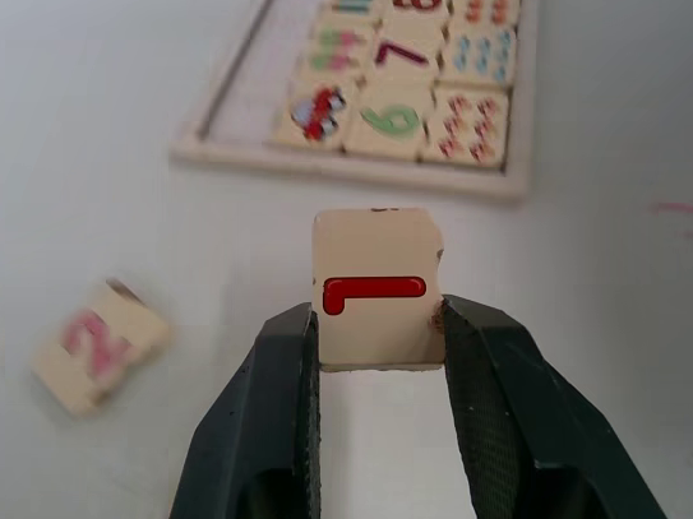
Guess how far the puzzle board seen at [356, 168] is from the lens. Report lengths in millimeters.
173 mm.

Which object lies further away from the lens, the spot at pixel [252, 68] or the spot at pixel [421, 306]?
The spot at pixel [252, 68].

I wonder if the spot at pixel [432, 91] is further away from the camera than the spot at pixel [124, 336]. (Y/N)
Y.

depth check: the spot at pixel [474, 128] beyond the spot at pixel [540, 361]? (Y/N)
Y.

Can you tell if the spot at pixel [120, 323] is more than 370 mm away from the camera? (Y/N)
N.

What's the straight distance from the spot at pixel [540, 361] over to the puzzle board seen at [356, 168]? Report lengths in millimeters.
113 mm.

